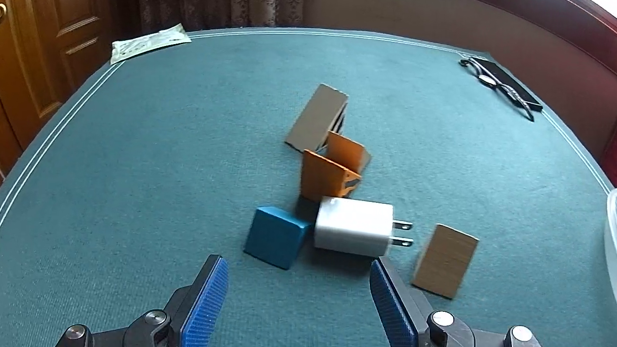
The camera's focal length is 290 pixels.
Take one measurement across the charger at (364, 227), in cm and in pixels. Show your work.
Actual size ≈ 3.1 cm
Edges: (361, 254), (368, 201)
Apparent size = √((368 - 361)² + (254 - 201)²) = 53 px
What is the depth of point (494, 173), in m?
0.22
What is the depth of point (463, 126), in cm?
27.5
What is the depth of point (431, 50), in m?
0.46
